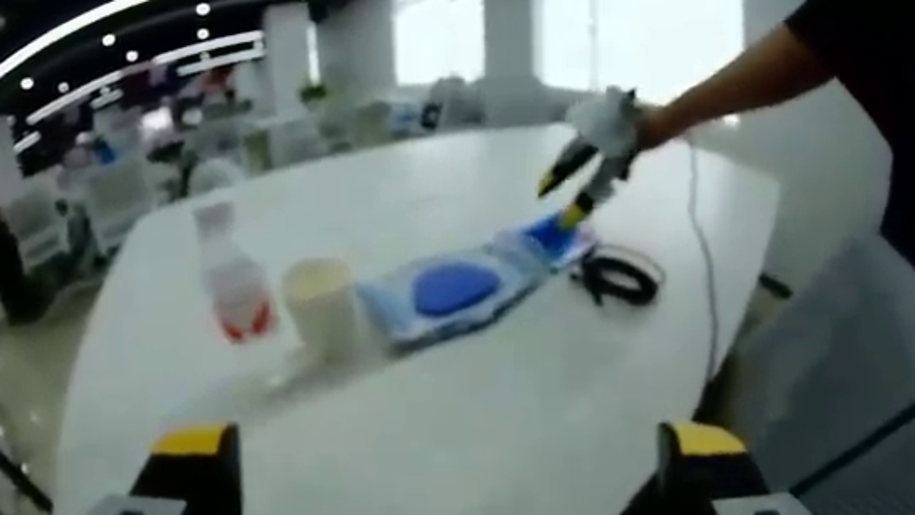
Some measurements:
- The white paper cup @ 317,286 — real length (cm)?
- approximately 9.4 centimeters
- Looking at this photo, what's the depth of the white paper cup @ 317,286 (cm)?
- approximately 30.4 centimeters
